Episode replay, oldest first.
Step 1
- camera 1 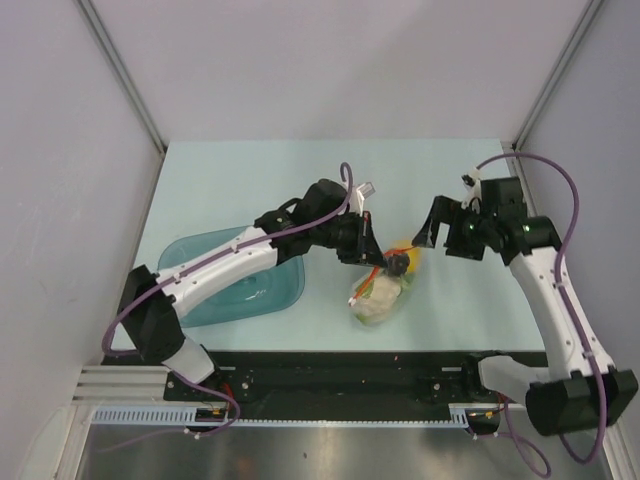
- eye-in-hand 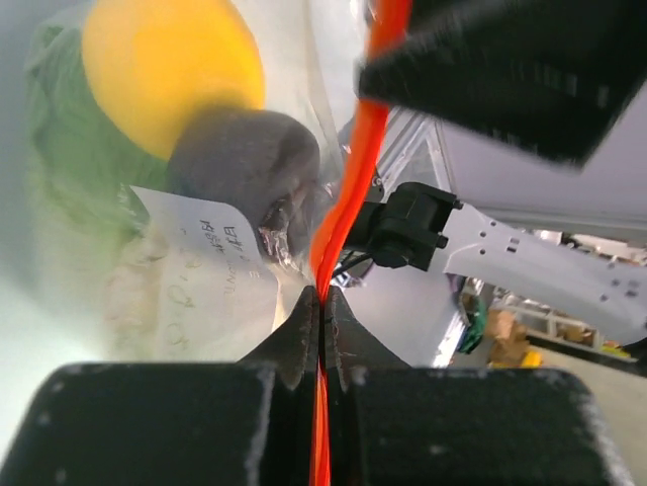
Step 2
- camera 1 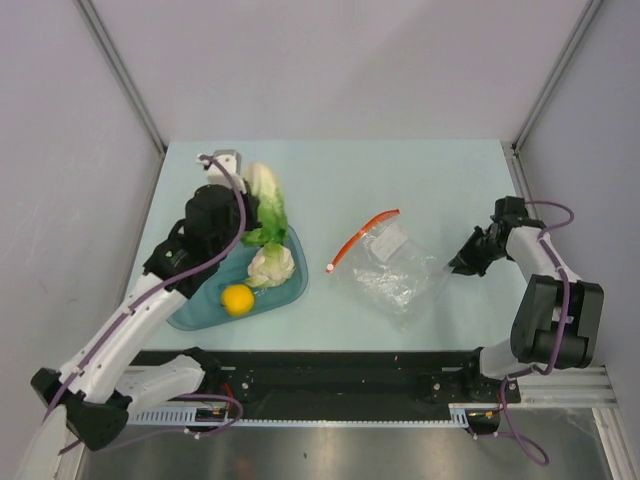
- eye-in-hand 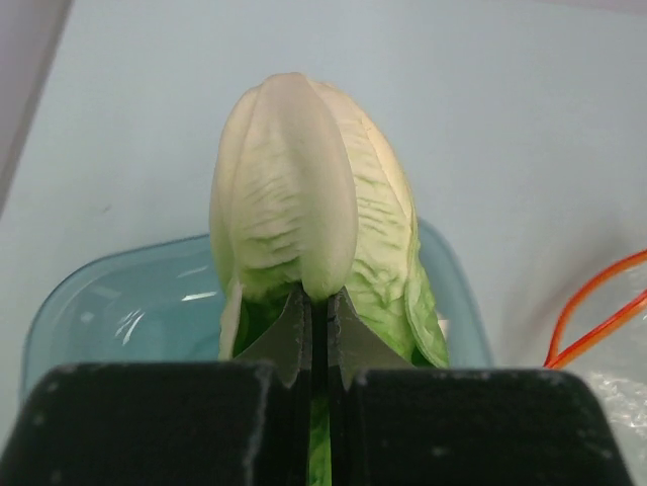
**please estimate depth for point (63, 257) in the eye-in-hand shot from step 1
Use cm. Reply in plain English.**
Estimated at 27.9 centimetres.

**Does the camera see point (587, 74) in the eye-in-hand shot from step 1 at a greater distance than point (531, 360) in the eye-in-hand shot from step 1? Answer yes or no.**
No.

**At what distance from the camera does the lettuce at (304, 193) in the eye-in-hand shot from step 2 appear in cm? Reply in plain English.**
13.2 centimetres.

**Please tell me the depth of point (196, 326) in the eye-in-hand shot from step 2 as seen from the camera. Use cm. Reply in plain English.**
About 38.9 centimetres from the camera.

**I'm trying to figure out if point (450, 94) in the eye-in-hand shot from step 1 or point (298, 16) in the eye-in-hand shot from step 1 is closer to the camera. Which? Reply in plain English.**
Point (450, 94) in the eye-in-hand shot from step 1 sits closer.

